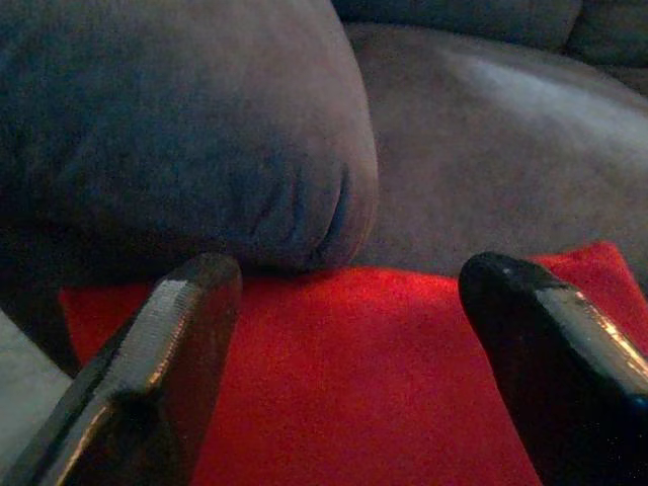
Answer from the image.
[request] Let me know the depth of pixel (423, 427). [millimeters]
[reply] It's about 206 mm away.
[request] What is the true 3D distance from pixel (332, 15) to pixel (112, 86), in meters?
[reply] Approximately 0.174 m.
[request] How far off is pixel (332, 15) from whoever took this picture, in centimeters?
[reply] Maybe 27.4 cm.
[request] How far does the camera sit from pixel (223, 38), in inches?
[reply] I'd say 6.5 in.
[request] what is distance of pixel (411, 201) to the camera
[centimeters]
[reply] Estimated at 31.3 cm.
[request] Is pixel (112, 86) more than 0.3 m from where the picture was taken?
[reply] No.
